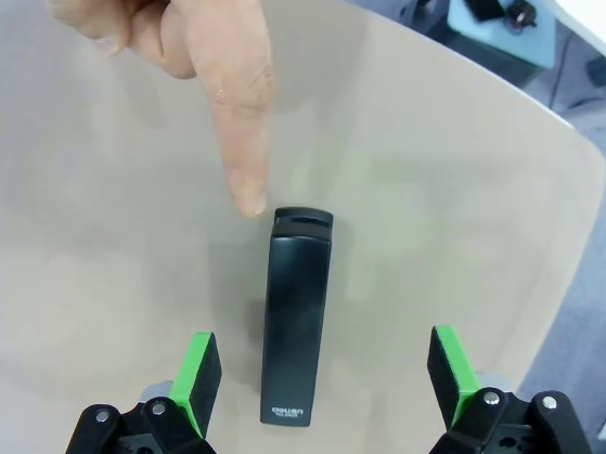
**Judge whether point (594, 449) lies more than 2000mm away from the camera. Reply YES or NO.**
NO.

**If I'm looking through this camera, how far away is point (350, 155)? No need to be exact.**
It's roughly 22cm from the lens.

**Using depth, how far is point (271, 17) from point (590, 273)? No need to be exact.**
Estimated: 138cm.

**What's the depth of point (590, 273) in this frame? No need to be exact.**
Approximately 110cm.

